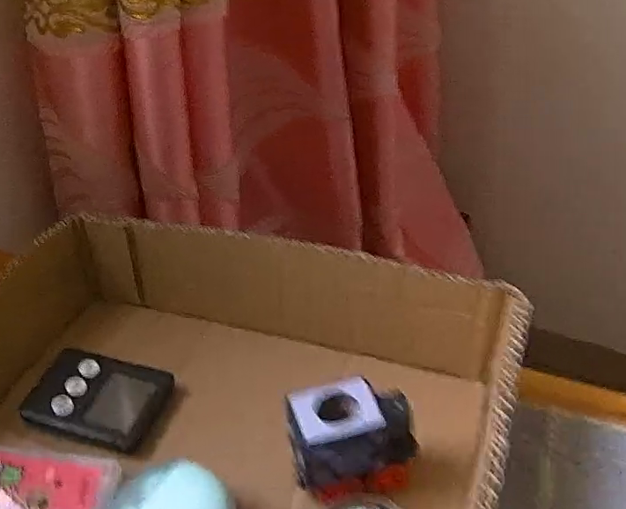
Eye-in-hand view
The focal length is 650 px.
> I wonder if the surface at (468, 220) is further away from the camera than the surface at (143, 126).
yes
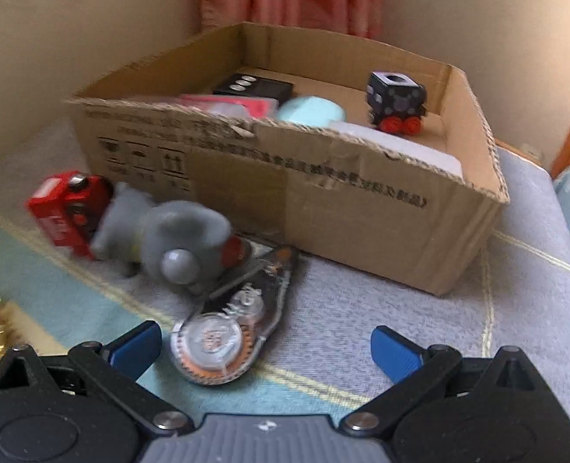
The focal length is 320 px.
> I wonder if the surface at (510, 282) is further away from the camera than the surface at (63, 299).
yes
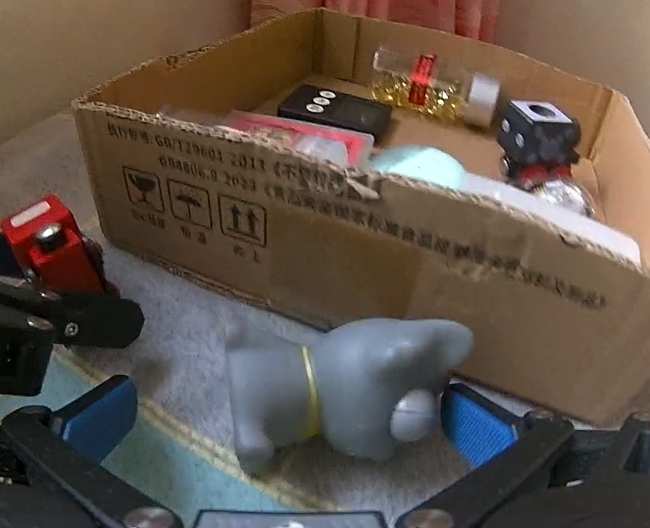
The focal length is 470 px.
> I wonder if the surface at (295, 320) is further away from the camera than the surface at (440, 481).
yes
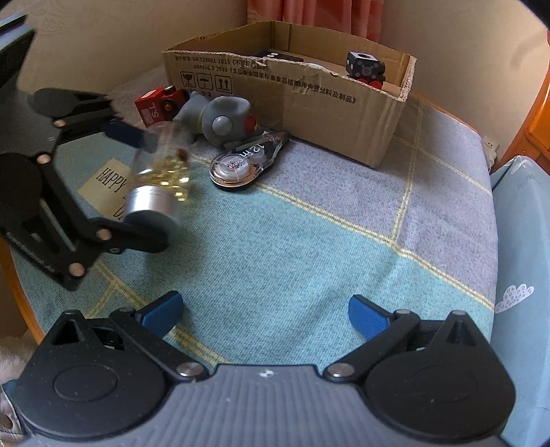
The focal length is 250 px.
> I wonder if the surface at (243, 58) is further away from the camera than the surface at (220, 82).
no
